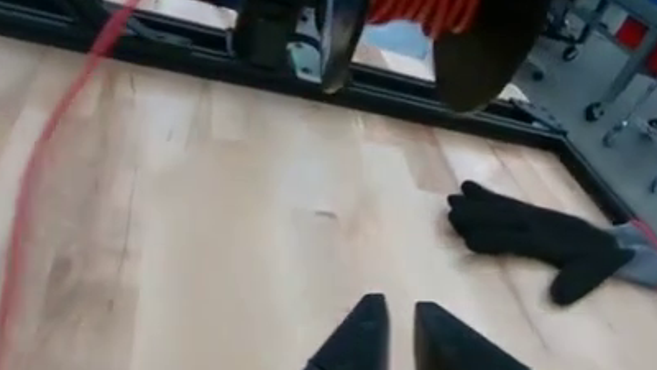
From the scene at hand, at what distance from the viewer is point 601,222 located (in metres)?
0.529

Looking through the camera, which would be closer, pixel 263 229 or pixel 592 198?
pixel 263 229

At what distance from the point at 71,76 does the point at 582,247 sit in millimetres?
444

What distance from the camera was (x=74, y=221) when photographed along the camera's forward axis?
315 millimetres

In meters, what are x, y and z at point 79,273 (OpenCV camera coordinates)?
(-0.133, 0.048, 0.287)

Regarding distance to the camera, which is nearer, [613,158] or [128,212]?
[128,212]

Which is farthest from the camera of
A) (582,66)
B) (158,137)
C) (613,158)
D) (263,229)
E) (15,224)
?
(582,66)

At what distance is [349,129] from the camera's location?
0.510 meters

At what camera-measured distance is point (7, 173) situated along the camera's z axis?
32.8 centimetres

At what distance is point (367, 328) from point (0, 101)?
0.384 m

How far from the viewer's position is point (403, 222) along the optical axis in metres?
0.418

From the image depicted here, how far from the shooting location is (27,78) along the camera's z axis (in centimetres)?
41.2

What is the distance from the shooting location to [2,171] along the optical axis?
1.077ft

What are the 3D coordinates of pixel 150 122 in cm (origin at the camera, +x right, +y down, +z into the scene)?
(-13.5, -4.7, 41.7)

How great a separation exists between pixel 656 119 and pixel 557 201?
3.051 m

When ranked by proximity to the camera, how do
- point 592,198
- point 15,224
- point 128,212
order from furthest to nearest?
point 592,198, point 128,212, point 15,224

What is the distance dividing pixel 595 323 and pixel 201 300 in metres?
0.297

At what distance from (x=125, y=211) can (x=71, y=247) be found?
0.043 m

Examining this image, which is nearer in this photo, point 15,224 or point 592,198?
point 15,224

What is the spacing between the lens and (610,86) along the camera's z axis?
10.754 feet

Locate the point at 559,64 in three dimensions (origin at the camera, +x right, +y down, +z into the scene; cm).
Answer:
(166.2, -85.9, 382.1)

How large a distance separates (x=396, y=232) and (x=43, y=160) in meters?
0.246

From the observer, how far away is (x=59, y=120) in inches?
15.12
